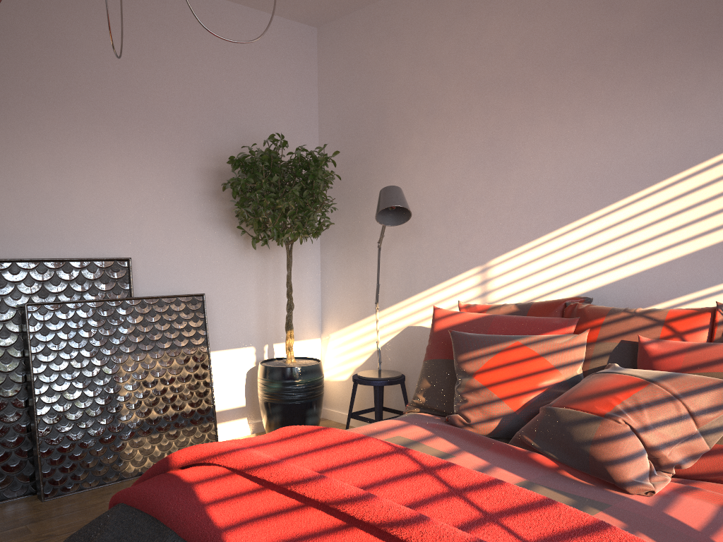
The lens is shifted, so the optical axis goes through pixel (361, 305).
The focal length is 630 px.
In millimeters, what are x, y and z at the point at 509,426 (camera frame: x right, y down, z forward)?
(590, 484, 2493)

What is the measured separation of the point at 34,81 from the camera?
3.34 metres

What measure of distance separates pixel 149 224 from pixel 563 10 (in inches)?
102

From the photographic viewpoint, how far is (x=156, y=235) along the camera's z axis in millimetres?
3842

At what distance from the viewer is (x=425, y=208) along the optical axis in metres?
3.94

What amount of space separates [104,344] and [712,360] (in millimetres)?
2952

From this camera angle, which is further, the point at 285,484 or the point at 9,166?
the point at 9,166

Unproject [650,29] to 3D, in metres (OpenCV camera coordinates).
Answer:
(1.33, -1.27, 2.87)

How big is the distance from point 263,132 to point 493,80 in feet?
5.37

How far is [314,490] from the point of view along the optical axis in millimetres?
1643

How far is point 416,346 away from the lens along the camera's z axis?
4.07m

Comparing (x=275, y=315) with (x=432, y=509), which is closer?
(x=432, y=509)

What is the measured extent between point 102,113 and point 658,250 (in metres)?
3.06

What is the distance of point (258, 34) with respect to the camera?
426cm

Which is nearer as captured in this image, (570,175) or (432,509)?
(432,509)

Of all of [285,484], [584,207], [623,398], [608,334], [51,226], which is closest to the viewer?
[285,484]

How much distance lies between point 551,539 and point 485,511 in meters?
0.19

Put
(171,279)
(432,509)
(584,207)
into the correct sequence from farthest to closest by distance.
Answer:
(171,279)
(584,207)
(432,509)

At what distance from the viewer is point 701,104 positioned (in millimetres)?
2737

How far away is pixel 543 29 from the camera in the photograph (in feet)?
10.7

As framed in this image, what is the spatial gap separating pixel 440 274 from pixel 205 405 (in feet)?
5.45

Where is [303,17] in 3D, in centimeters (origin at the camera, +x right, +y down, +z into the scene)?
(-40, -202, 440)

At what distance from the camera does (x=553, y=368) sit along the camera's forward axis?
2606mm
